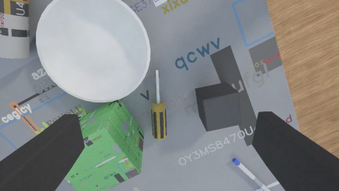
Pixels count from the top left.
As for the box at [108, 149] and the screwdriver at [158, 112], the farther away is the screwdriver.
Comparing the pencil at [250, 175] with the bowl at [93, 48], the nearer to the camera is the bowl.
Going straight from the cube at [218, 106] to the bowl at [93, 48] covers 15.6 cm.
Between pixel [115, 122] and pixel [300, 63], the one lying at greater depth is pixel [300, 63].
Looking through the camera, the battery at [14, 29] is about 17.8 cm away.
